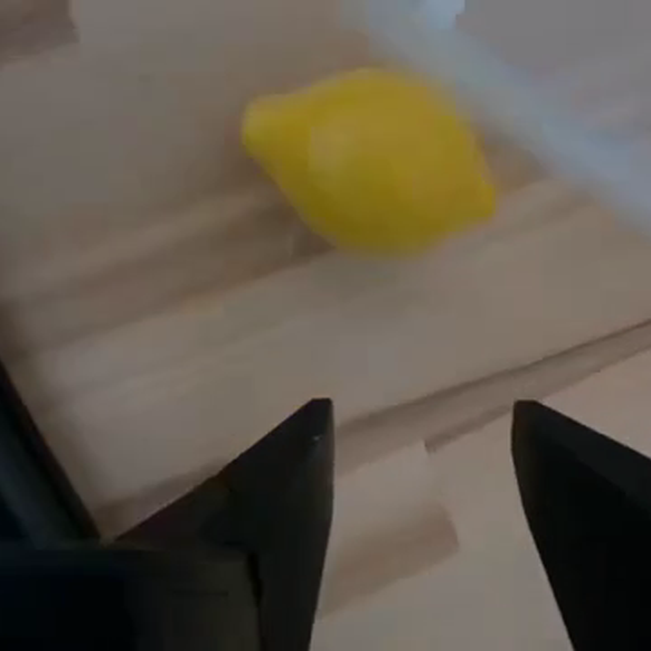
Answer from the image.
Hey, how wide's the small round yellow plastic fruit located at (362, 143)? [cm] Round it. Answer: approximately 4 centimeters
How far back from the lens is the small round yellow plastic fruit located at (362, 143)? [cm] Round it. Answer: approximately 13 centimeters
